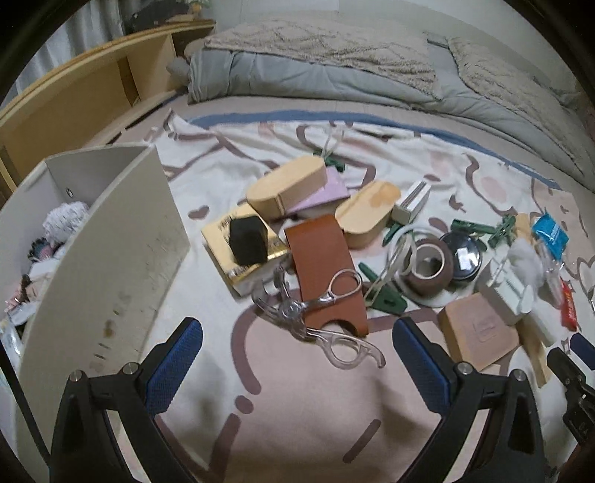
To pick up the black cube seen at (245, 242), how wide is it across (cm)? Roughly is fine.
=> 3 cm wide.
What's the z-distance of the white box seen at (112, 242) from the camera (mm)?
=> 107 mm.
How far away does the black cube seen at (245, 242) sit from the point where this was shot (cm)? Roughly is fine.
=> The depth is 16 cm.
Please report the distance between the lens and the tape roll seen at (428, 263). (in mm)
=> Depth: 155 mm.
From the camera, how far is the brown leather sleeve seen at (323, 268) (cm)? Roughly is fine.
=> That's 17 cm.
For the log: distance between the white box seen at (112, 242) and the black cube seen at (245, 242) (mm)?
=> 94 mm or so.
